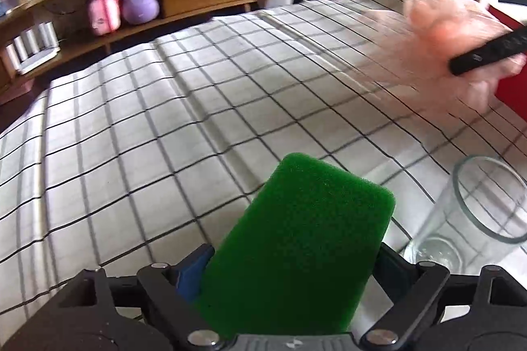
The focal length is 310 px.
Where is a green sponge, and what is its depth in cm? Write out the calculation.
Location: (292, 269)
Edge pixels: (231, 230), (364, 287)
Size in pixels = √((364 - 231)² + (287 - 230)²) = 145 px
Actual size ≈ 6.2 cm
Depth = focal length × actual size / size in pixels = 310 × 6.2 / 145 = 13.3 cm
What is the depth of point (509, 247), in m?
0.104
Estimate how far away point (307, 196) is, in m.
0.138
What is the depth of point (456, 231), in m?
0.122
